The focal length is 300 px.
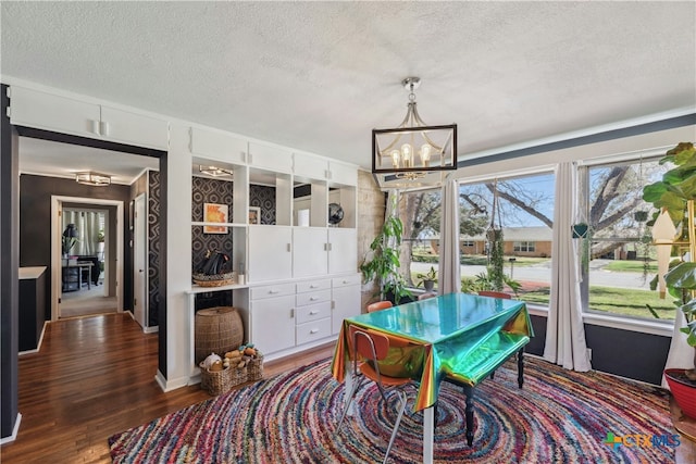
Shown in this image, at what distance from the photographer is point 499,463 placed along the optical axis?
1864 millimetres

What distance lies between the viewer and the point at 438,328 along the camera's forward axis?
6.95ft

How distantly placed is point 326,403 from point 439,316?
3.95 ft

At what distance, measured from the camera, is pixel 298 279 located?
12.3 feet

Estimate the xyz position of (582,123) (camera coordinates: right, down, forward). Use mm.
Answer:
(2289, -1062, 2916)

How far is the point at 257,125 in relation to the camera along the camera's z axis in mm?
3002

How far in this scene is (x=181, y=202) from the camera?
113 inches

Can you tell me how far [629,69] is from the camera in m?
1.97

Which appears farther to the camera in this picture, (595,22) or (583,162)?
(583,162)

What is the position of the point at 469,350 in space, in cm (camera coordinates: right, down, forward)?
(91, 89, 223)

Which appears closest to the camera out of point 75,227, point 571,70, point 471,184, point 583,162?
point 571,70

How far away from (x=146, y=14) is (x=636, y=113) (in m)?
3.80

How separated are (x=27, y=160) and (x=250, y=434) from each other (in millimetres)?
4759

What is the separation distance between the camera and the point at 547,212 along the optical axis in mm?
3586

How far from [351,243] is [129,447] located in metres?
3.17

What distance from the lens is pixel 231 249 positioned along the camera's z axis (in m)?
5.02

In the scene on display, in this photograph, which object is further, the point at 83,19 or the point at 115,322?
the point at 115,322

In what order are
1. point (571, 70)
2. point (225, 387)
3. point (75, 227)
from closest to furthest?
point (571, 70)
point (225, 387)
point (75, 227)

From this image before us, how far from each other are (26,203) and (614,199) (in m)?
8.04

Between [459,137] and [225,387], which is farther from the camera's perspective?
[459,137]

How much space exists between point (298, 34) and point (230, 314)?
8.69 feet

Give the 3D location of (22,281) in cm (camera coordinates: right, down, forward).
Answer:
(-390, 60, 357)

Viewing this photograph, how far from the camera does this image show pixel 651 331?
284 cm
